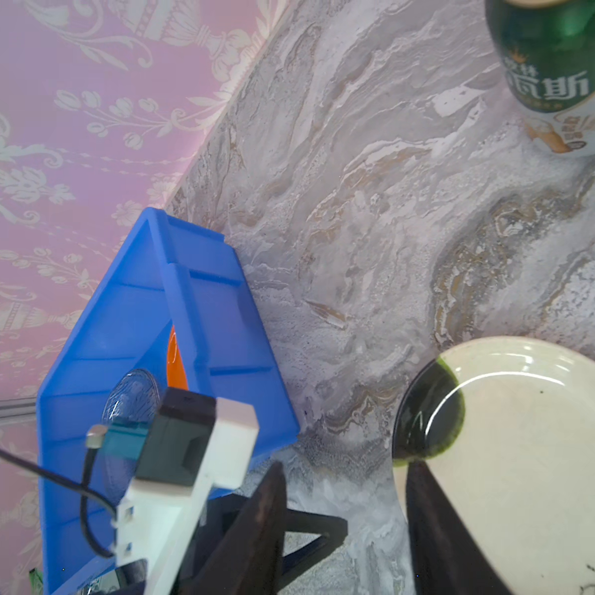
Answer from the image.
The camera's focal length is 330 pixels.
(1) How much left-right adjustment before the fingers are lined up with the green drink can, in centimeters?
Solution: Just about 9.0 cm right.
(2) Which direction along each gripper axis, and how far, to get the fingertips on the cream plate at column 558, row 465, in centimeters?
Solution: Measured from the fingertips in the tool frame, the cream plate at column 558, row 465 lies 12.2 cm right, 8.0 cm down and 6.4 cm forward.
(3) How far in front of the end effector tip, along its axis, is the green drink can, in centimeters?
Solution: 8.4 cm.
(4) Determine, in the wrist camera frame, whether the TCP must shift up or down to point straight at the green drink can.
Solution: In the picture, up.
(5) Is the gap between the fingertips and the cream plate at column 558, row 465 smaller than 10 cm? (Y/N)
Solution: N
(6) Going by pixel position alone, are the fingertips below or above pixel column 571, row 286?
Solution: In the photo, the fingertips are below pixel column 571, row 286.
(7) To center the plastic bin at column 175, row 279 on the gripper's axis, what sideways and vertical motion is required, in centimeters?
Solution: The gripper should go 13.5 cm left and 2.8 cm down.
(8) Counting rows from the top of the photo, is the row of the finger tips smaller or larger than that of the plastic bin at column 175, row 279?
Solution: The row number is larger for the finger tips.
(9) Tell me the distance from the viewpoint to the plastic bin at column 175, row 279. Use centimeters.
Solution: 27.3 cm from the camera.
